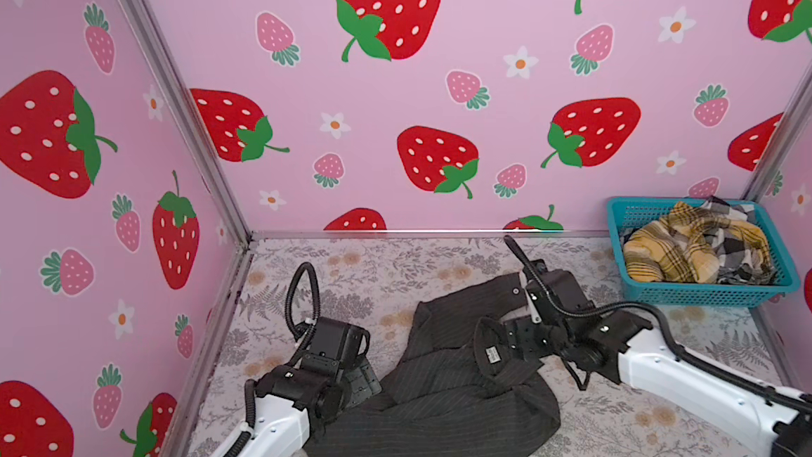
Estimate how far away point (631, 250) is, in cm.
105.8
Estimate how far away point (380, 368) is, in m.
1.01
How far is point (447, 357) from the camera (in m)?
0.97
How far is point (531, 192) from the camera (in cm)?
118.6
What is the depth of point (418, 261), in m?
1.19
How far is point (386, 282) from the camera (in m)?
1.15
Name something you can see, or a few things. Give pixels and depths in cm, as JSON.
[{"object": "teal plastic basket", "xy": [624, 212], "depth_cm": 117.6}, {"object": "yellow plaid shirt", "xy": [647, 249], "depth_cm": 105.2}]
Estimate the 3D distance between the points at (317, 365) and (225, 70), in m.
0.65
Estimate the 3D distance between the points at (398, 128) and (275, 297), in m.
0.45
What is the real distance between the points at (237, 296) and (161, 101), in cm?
41.5
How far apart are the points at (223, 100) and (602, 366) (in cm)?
86.5
